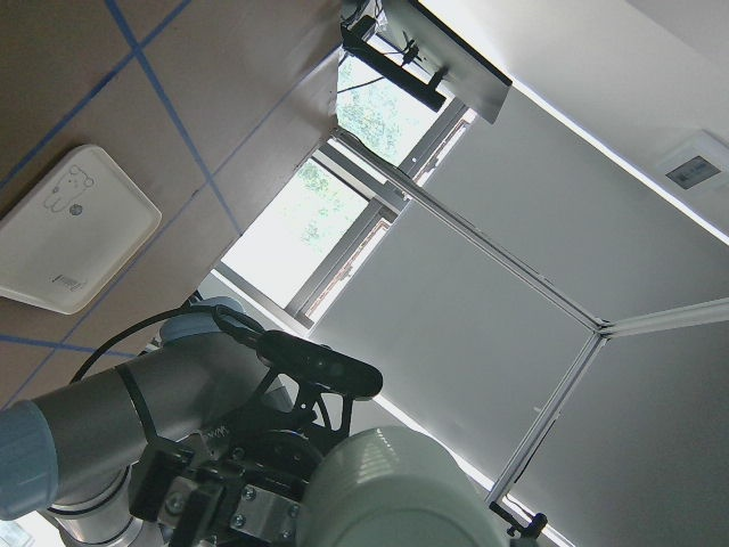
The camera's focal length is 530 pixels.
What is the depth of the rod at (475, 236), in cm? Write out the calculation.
Actual size ≈ 90.6 cm
Edge pixels: (333, 131), (600, 328)
Size in pixels = √((600 - 333)² + (328 - 131)²) = 332 px
Depth = focal length × actual size / size in pixels = 530 × 90.6 / 332 = 144.6 cm
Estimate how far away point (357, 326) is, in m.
2.619
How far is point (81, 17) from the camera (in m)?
0.518
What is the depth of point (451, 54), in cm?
104.7
